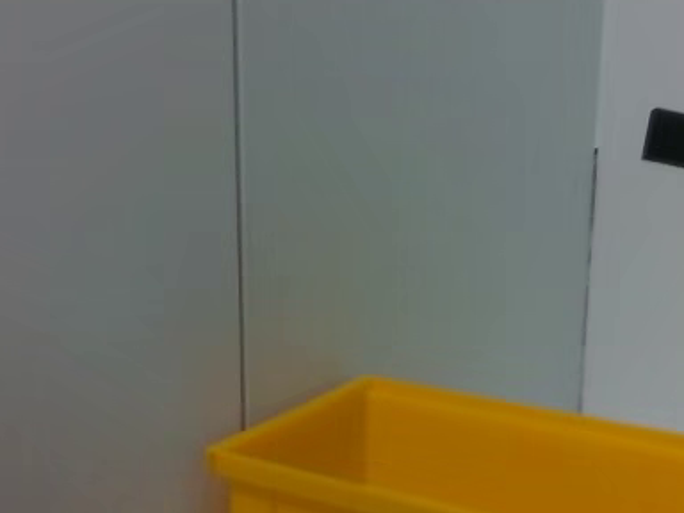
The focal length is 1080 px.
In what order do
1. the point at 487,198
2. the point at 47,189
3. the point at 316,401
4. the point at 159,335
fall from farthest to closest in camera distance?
the point at 487,198 > the point at 316,401 > the point at 159,335 > the point at 47,189

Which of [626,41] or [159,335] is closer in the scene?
[159,335]

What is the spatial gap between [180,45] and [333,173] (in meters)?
0.129

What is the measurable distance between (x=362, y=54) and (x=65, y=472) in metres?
0.261

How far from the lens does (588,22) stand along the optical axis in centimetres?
77.6

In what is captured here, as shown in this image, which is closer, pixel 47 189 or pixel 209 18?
pixel 47 189

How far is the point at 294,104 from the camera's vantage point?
20.41 inches

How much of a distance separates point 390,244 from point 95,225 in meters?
0.222

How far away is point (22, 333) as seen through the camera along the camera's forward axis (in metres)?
0.398

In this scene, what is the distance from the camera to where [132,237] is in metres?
0.439

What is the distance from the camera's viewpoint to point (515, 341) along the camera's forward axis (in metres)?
0.755

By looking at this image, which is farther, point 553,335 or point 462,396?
point 553,335

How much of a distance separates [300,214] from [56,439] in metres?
0.173

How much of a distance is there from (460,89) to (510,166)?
86 mm

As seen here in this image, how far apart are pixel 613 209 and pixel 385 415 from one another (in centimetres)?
33.3

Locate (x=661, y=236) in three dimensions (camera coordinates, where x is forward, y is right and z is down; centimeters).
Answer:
(81.2, 23.1, -1.4)

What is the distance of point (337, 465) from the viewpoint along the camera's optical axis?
0.552m

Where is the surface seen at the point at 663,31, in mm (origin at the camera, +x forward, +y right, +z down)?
(787, 221, -155)

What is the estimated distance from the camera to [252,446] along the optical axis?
49.1cm

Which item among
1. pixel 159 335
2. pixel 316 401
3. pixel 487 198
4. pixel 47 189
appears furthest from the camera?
pixel 487 198

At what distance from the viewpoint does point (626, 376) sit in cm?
84.5

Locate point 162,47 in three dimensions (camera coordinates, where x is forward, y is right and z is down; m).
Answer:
(0.440, -0.072, -0.084)

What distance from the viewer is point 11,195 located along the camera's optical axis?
0.386 meters
